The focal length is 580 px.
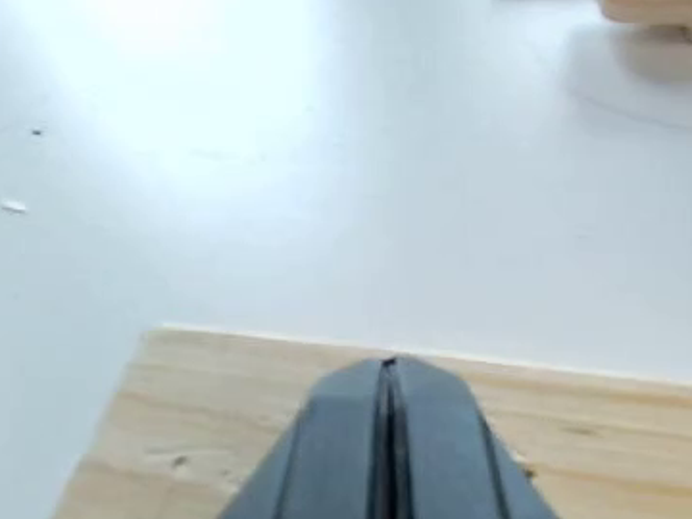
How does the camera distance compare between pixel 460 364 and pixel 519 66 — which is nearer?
pixel 460 364

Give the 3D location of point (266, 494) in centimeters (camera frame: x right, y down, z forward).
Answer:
(-0.9, 2.6, 6.2)

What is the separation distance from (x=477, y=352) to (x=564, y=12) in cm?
14.0

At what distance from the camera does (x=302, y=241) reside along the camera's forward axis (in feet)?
0.49

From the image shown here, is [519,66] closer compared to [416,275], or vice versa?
[416,275]

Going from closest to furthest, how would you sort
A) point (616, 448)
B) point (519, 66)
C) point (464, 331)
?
point (616, 448), point (464, 331), point (519, 66)

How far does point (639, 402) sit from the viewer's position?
104mm

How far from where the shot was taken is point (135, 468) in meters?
0.11

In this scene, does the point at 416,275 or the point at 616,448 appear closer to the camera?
the point at 616,448

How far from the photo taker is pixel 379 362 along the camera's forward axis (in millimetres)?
88

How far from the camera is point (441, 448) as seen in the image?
0.07 metres

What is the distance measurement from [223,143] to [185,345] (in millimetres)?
76

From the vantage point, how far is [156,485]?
0.10 metres

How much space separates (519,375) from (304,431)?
5.7 cm

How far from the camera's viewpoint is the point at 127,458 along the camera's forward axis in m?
0.11

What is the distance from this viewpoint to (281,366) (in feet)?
0.38

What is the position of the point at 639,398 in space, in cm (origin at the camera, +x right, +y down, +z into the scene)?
(5.5, 2.6, 10.5)

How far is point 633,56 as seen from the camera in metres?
0.19

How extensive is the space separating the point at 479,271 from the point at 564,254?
20 millimetres

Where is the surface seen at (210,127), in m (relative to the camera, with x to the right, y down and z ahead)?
(-0.040, -0.038, 0.186)

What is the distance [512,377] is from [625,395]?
21 millimetres

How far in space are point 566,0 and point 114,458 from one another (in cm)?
20.1

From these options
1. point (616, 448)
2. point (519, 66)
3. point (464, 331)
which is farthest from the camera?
point (519, 66)
